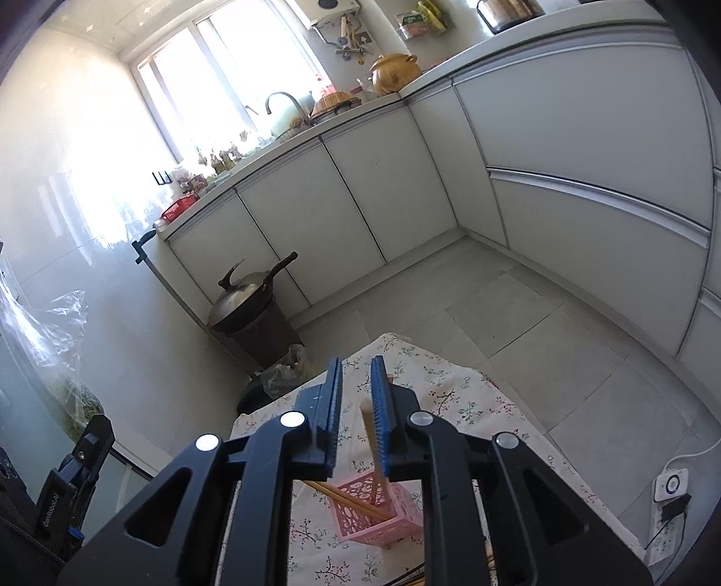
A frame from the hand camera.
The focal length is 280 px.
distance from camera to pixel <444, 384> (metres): 0.44
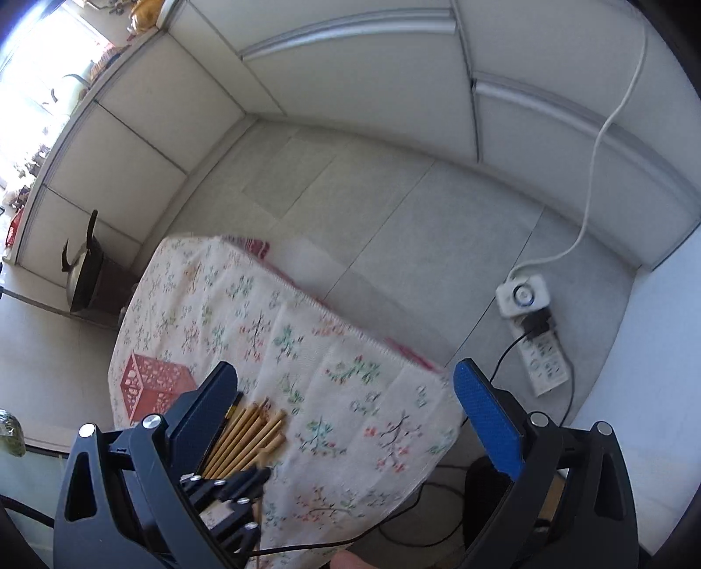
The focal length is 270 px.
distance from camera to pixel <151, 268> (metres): 0.51
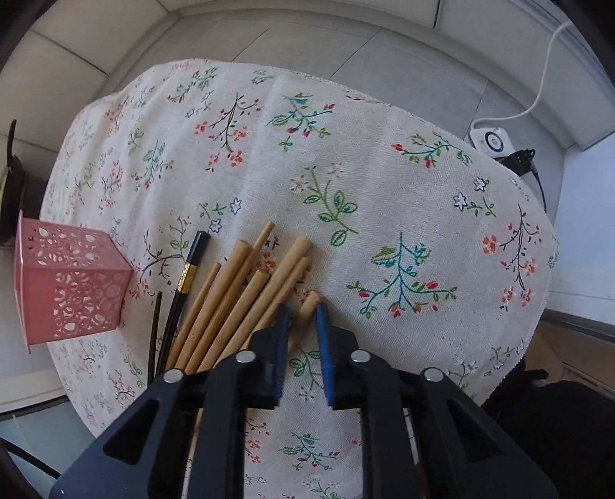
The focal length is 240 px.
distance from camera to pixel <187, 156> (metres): 0.15
